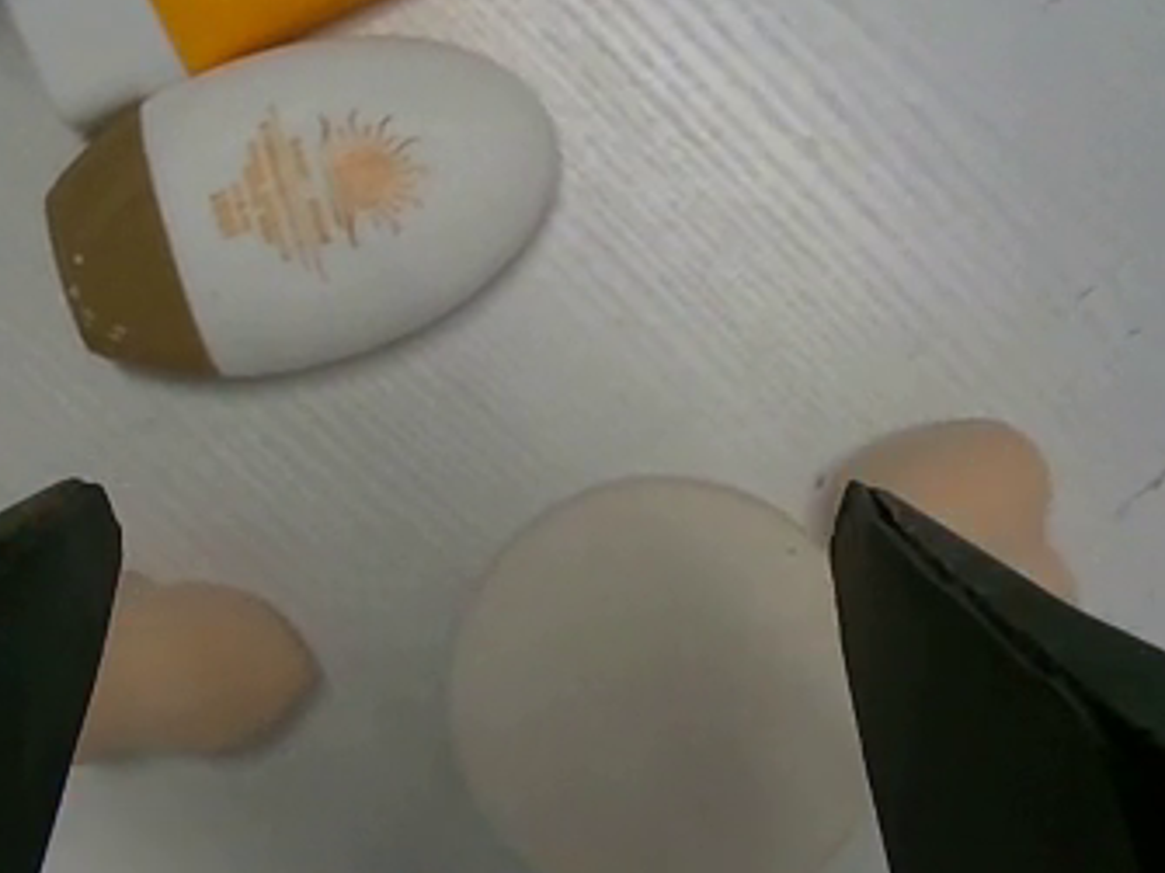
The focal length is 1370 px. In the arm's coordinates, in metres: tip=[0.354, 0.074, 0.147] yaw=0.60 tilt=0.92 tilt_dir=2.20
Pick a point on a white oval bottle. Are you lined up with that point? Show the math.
White oval bottle: pixel (300, 206)
Where the gripper would land, going straight down: (526, 468)
Error right in the image ≈ -0.042 m
Error up in the image ≈ 0.050 m
Image right, in the arm's axes = (cos(yaw), sin(yaw)) = (cos(0.60), sin(0.60)) = (0.825, 0.565)
Image up, in the arm's axes = (-sin(yaw), cos(yaw)) = (-0.565, 0.825)
Move = error right × image right + error up × image up = -0.042 × (0.825, 0.565) + 0.050 × (-0.565, 0.825) = (-0.063, 0.018) m
Goal = tip + move = (0.354, 0.074) + (-0.063, 0.018) = (0.291, 0.092) m
Distance to move = √((-0.063)² + 0.018²) = 0.066 m
Lined up (within 0.02 m)? 0.066 ≥ 0.02, so no
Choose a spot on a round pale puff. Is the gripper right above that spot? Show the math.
Round pale puff: pixel (655, 746)
Where the gripper would land, going straight down: (526, 468)
Error right in the image ≈ 0.026 m
Error up in the image ≈ -0.057 m
Image right, in the arm's axes = (cos(yaw), sin(yaw)) = (cos(0.60), sin(0.60)) = (0.825, 0.565)
Image up, in the arm's axes = (-sin(yaw), cos(yaw)) = (-0.565, 0.825)
Move = error right × image right + error up × image up = 0.026 × (0.825, 0.565) + (-0.057) × (-0.565, 0.825) = (0.054, -0.032) m
Goal = tip + move = (0.354, 0.074) + (0.054, -0.032) = (0.408, 0.042) m
Distance to move = √(0.054² + (-0.032)²) = 0.063 m
Lined up (within 0.02 m)? 0.063 ≥ 0.02, so no
